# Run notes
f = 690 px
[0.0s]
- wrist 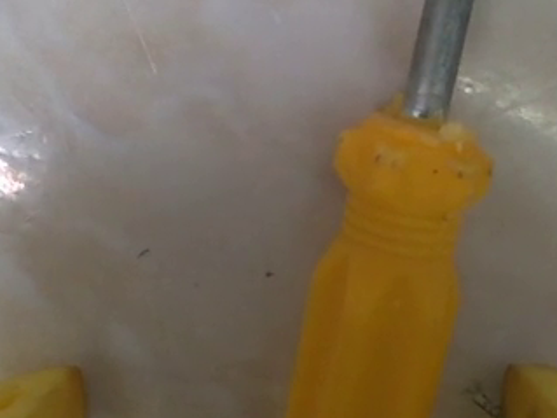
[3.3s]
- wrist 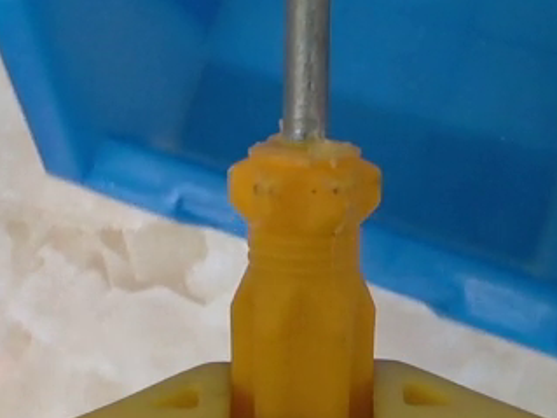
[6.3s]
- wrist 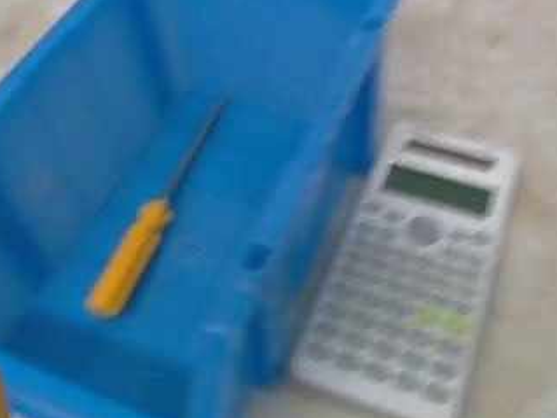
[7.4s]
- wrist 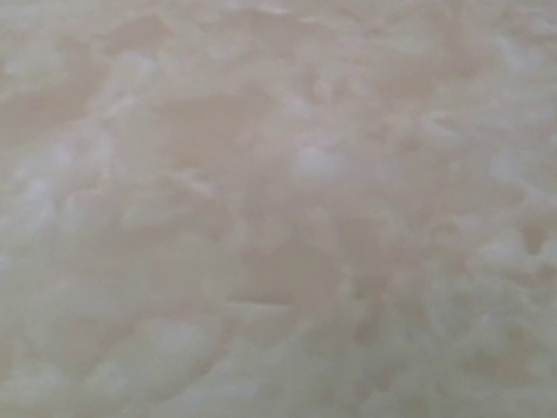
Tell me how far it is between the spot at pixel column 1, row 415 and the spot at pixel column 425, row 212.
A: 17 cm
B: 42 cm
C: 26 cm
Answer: A: 17 cm
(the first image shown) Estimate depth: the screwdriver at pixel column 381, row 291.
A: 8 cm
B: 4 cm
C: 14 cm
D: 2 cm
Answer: A: 8 cm
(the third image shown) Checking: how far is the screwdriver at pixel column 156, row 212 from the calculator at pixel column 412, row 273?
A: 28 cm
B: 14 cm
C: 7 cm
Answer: B: 14 cm
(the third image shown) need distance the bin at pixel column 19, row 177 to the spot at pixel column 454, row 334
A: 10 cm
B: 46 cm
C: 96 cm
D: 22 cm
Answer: D: 22 cm
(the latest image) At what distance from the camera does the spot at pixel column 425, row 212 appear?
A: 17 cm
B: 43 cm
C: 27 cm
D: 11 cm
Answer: C: 27 cm
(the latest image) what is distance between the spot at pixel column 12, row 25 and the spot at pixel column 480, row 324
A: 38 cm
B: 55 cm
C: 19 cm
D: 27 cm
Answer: D: 27 cm
